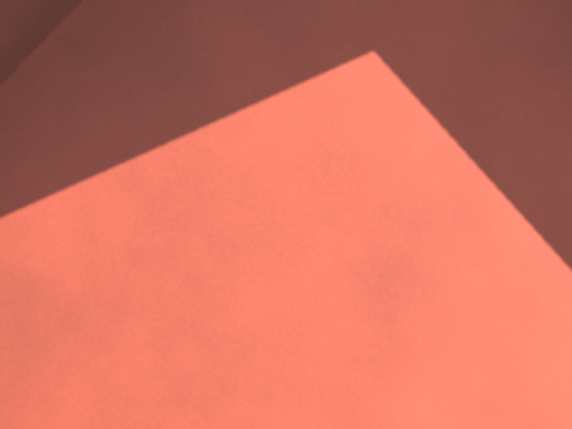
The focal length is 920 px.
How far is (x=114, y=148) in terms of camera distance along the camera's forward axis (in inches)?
9.63

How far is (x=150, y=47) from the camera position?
0.786 ft

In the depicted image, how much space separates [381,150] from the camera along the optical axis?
0.230 meters

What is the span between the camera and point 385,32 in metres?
0.227

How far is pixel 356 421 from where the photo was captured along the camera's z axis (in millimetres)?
239

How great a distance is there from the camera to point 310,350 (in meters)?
0.239

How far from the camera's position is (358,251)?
0.768ft

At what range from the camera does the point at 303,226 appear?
0.236 meters

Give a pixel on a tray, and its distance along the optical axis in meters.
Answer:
(345, 284), 0.236 meters
